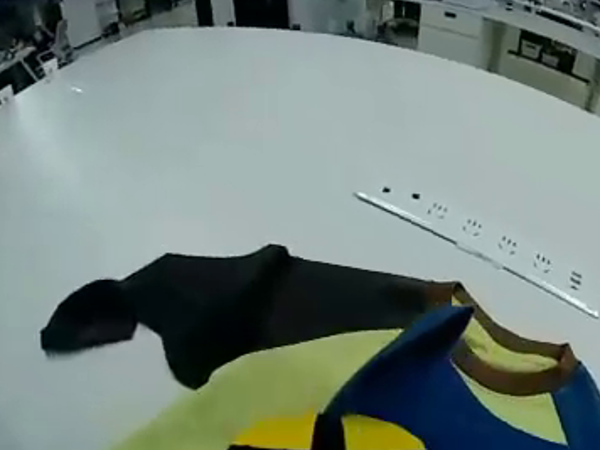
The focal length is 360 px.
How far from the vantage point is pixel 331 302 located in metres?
0.292

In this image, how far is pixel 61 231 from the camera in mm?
393

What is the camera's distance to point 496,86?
2.153ft

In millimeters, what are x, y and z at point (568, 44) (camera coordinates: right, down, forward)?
(1461, -1043, 1368)

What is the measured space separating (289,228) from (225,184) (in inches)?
4.61

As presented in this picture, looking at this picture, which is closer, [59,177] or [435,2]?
[59,177]

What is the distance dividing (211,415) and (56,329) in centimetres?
17.8

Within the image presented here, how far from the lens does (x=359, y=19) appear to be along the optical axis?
8.014 ft

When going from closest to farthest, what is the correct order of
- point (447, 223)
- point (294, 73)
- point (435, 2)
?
point (447, 223)
point (294, 73)
point (435, 2)

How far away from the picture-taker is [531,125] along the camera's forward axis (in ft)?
1.732

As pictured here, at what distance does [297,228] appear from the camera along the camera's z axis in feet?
1.192

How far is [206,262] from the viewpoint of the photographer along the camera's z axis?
33.3cm

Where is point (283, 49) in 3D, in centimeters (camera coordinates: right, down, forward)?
(-4.7, -46.9, 86.8)

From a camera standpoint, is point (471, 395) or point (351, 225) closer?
point (471, 395)

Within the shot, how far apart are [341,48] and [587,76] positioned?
4.086 m

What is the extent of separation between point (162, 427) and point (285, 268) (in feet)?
0.564

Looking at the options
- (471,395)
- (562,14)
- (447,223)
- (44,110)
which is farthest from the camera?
(562,14)

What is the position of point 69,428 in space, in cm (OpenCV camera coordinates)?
(-19.4, 16.3, 21.3)

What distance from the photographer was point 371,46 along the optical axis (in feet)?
2.846

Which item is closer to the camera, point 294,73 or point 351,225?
point 351,225

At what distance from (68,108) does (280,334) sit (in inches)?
34.09

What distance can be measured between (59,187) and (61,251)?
0.167 metres

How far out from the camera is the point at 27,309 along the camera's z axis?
304mm
